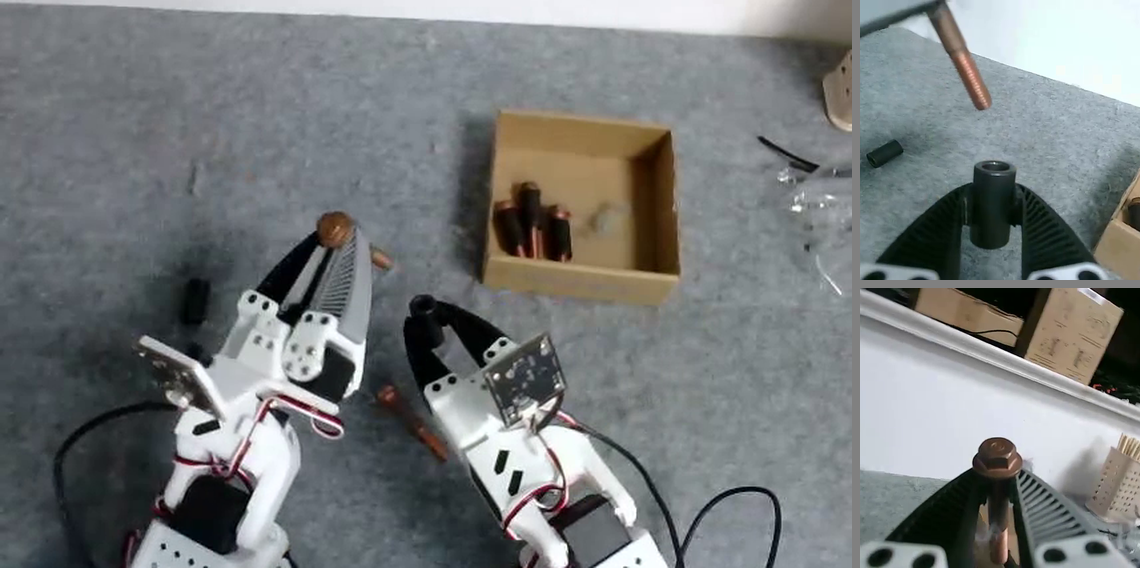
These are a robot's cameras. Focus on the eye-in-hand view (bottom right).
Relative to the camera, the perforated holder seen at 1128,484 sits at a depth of 57cm.
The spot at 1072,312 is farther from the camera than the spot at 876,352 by 12cm.
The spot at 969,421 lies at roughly 50cm from the camera.
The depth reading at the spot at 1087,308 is 54cm.
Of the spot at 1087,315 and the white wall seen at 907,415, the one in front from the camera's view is the white wall seen at 907,415.
